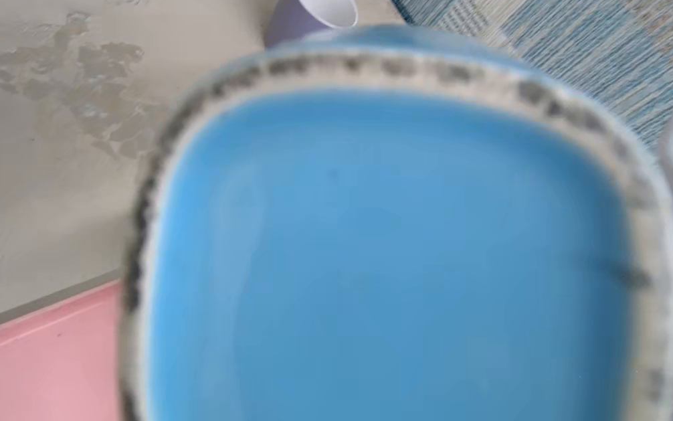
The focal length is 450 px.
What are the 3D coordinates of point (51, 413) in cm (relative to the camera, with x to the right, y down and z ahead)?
(-17.7, 11.6, 28.9)

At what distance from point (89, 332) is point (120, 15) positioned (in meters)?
0.293

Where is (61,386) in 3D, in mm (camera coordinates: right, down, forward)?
(-176, 104, 297)

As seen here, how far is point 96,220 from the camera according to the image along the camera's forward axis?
1.146ft

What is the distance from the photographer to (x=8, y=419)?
0.909 feet

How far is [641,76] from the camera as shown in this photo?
59.6 cm

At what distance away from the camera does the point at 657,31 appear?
56.7 centimetres

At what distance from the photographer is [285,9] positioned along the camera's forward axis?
0.482 metres

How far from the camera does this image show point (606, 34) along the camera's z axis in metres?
0.607

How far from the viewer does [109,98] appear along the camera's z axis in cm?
39.6

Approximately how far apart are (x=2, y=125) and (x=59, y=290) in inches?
5.17

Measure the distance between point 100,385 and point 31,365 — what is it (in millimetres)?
43

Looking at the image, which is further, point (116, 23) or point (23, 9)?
point (116, 23)

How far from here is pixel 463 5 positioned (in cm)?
73.0

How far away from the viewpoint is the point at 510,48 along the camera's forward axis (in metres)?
0.699

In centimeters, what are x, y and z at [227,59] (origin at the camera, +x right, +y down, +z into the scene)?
(-12.3, -16.0, 49.2)

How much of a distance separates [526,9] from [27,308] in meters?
0.706

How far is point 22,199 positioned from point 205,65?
0.714ft

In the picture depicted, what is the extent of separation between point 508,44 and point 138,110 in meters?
0.568
